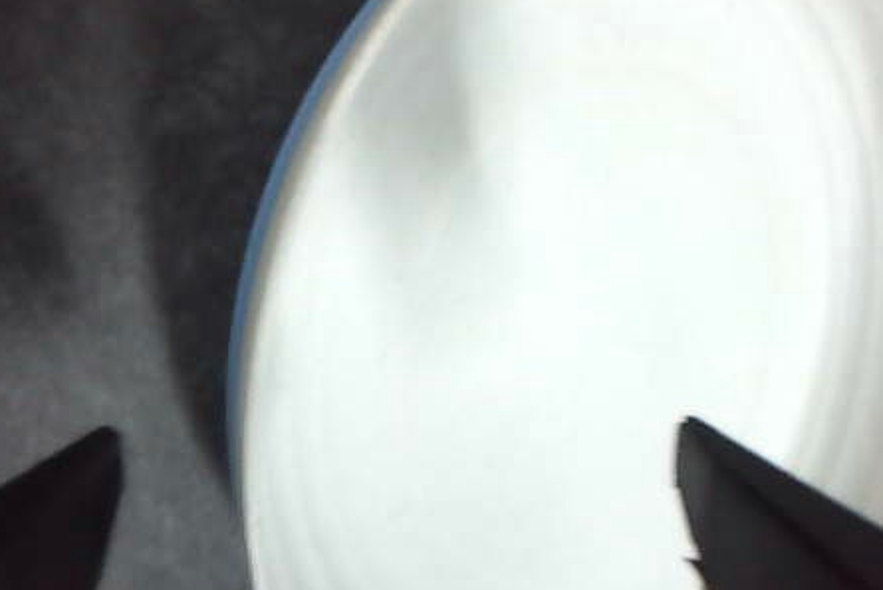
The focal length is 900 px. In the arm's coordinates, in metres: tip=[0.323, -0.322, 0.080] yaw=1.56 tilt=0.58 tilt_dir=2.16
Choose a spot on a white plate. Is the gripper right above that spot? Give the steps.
White plate: at (606, 271)
Spot straight below the gripper: (293, 388)
Gap right in the picture ≈ 0.074 m
Gap up in the picture ≈ 0.018 m
Picture right, in the arm's axes = (cos(yaw), sin(yaw)) = (cos(1.56), sin(1.56)) = (0.011, 1.000)
Picture up, in the arm's axes = (-sin(yaw), cos(yaw)) = (-1.000, 0.011)
Move = gap right · picture right + gap up · picture up = 0.074 · (0.011, 1.000) + 0.018 · (-1.000, 0.011) = (-0.017, 0.074) m
New position = tip + move = (0.323, -0.322) + (-0.017, 0.074) = (0.306, -0.248) m
Distance to move = √((-0.017)² + 0.074²) = 0.076 m
Lined up (within 0.02 m)? 0.076 ≥ 0.02, so no
